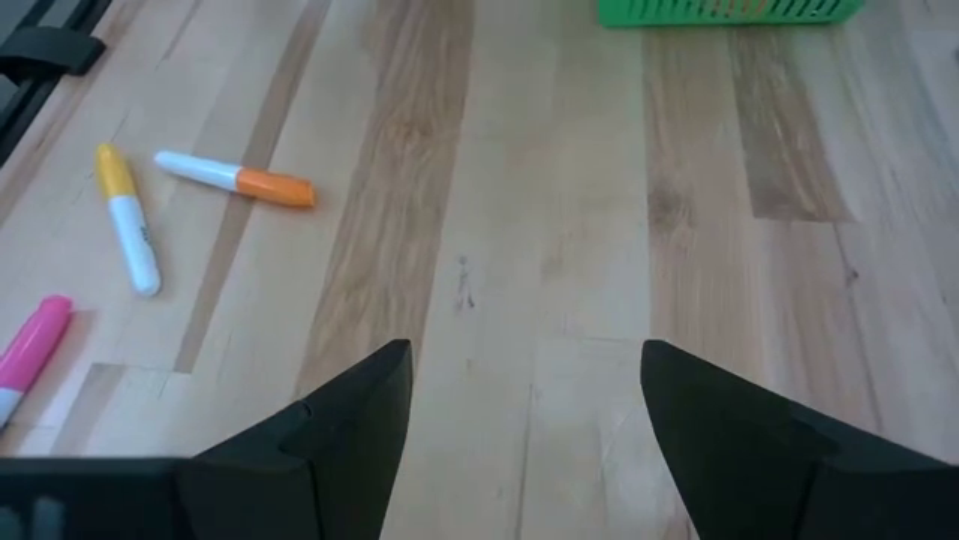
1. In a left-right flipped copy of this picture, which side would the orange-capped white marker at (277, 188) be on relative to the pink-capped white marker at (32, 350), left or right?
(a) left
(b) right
a
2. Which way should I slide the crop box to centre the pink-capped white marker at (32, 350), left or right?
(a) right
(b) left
b
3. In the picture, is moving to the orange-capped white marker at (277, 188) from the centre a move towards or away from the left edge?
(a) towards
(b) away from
a
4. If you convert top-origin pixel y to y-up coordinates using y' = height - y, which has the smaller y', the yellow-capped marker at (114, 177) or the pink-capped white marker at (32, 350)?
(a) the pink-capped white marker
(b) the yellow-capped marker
a
